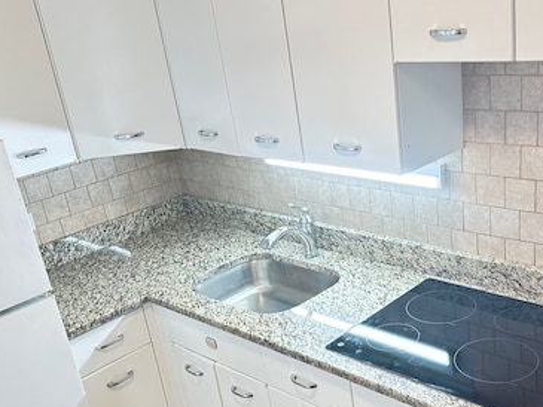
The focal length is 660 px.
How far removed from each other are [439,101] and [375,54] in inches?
10.5

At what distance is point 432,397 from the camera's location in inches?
62.6

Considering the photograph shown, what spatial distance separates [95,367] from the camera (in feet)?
7.78

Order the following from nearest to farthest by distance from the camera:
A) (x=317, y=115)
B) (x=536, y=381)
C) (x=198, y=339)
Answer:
(x=536, y=381)
(x=317, y=115)
(x=198, y=339)

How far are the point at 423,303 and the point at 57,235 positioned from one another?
61.4 inches

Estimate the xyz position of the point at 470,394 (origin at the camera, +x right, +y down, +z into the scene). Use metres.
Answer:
(0.49, 0.47, 1.58)

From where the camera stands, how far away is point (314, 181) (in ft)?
8.43

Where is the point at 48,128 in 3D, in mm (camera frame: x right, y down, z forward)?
(-762, -253, 2435)

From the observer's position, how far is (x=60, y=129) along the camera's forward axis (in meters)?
2.46

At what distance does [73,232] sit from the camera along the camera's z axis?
2870mm

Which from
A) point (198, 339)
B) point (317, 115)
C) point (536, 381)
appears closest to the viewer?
point (536, 381)

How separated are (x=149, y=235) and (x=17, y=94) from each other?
0.93 m

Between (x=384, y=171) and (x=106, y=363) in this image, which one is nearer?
(x=384, y=171)

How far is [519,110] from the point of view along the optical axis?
1.85m

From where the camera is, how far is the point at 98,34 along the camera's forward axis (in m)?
2.43

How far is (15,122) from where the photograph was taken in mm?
2359

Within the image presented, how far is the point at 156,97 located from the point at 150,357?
3.14 ft

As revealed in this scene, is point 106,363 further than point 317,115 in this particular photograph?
Yes

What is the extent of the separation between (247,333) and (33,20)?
1.25m

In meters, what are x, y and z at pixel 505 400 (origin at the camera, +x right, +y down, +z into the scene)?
(0.57, 0.48, 1.53)

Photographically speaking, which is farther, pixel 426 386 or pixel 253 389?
pixel 253 389

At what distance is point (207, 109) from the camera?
7.67 feet

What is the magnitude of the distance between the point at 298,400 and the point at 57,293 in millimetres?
1084
